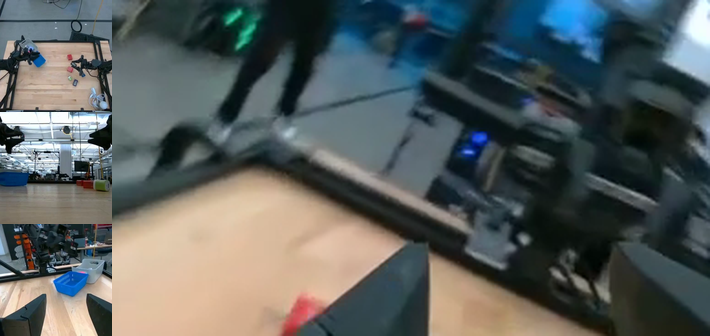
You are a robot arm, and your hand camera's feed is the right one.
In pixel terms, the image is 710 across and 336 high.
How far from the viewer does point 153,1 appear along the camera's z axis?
4554 millimetres

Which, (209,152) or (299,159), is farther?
(299,159)

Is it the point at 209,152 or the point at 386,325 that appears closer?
the point at 386,325

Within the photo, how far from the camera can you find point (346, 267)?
1.972 feet

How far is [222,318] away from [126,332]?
0.069 m

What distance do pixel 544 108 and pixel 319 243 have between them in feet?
2.446

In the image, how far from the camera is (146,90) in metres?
3.496

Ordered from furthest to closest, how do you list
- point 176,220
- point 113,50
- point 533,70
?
point 113,50 > point 533,70 > point 176,220

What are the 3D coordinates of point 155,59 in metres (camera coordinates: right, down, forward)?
(-1.722, -0.739, 4.153)

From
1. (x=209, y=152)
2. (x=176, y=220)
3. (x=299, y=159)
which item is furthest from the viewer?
(x=299, y=159)

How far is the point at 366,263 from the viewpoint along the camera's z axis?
2.052 ft

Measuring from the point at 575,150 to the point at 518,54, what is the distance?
0.762 metres

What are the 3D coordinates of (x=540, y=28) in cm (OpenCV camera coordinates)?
(26.3, -28.3, 117.6)

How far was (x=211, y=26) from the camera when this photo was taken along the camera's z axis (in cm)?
481.3

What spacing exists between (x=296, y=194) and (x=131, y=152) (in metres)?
2.281

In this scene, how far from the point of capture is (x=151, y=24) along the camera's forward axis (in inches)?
181.43

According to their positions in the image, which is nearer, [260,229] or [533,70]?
[260,229]

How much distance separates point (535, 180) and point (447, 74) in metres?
0.809

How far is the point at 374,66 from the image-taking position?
552.7 cm

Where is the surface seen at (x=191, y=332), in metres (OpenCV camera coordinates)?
(-0.148, 0.112, 0.417)

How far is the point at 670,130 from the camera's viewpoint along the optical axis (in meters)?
0.448

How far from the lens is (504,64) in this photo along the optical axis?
120.6 cm

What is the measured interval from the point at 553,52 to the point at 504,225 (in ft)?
1.760
